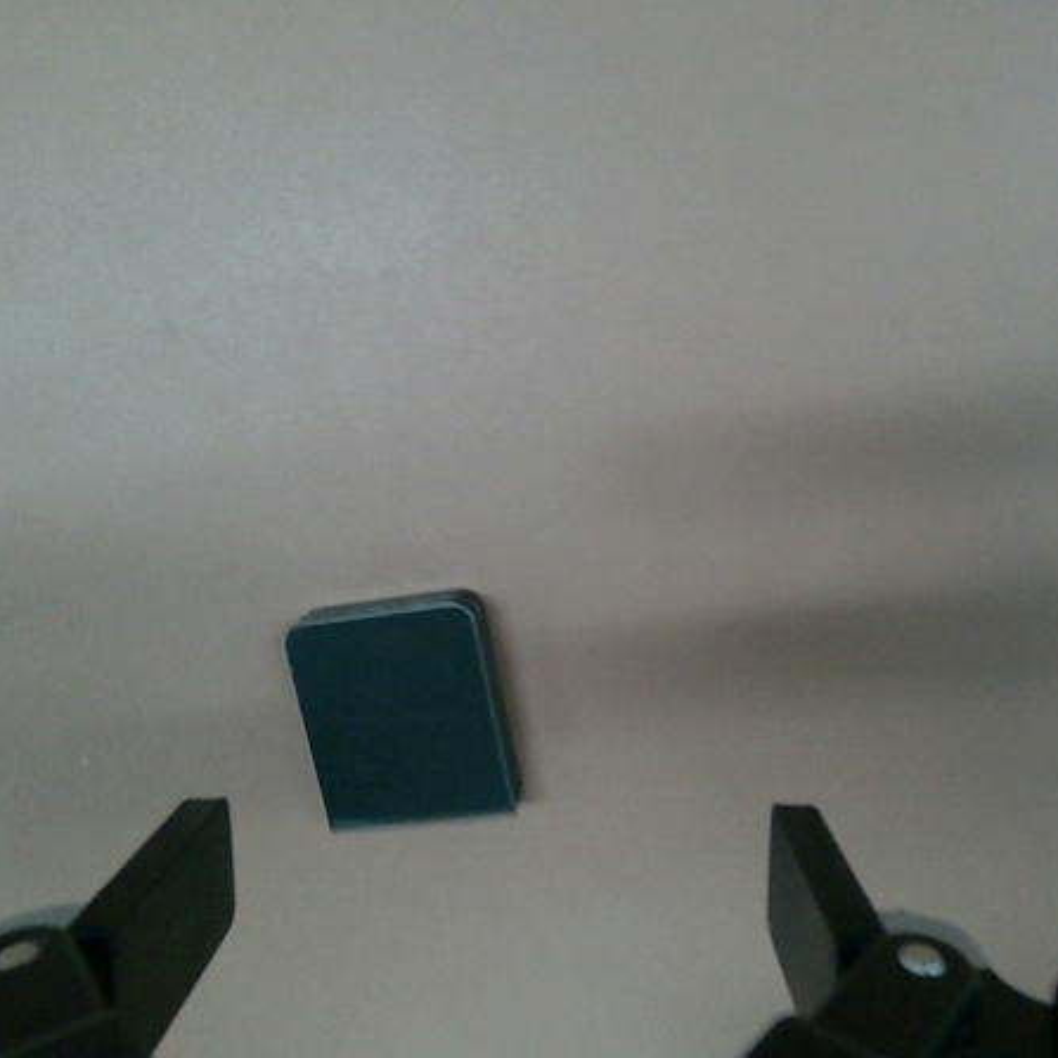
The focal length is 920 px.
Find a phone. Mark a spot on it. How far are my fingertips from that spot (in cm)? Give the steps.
Where the fingertips would meet: at (508, 827), depth ≈ 16.4 cm
Phone: at (403, 715), depth ≈ 32.8 cm
Forward = object depth − fingertip depth = 32.8 − 16.4 = 16.4 cm
Right of the fingertips ≈ -4.9 cm
Down from the fingertips ≈ 2.0 cm
Straight-line distance = √(forward² + right² + down²) = √(16.4² + (-4.9)² + 2.0²) = 17.2 cm
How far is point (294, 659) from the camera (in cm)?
32.8
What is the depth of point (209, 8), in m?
0.30
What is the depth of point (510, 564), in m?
0.33
